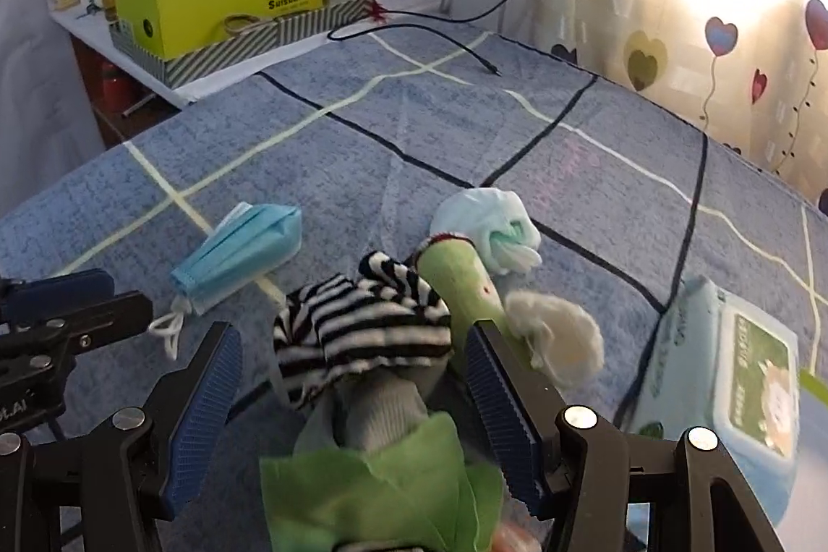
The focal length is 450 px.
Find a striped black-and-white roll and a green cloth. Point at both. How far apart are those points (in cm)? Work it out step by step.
Striped black-and-white roll: at (337, 328), depth ≈ 15.0 cm
Green cloth: at (414, 491), depth ≈ 14.4 cm
Offset across the image ≈ 7.1 cm
Depth offset = 15.0 - 14.4 = 0.6 cm
Straight-line distance = √(offset across the image² + depth offset²) = √(7.1² + 0.6²) = 7.1 cm
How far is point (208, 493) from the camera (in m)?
0.17
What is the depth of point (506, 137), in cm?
37.6
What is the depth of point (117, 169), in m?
0.34
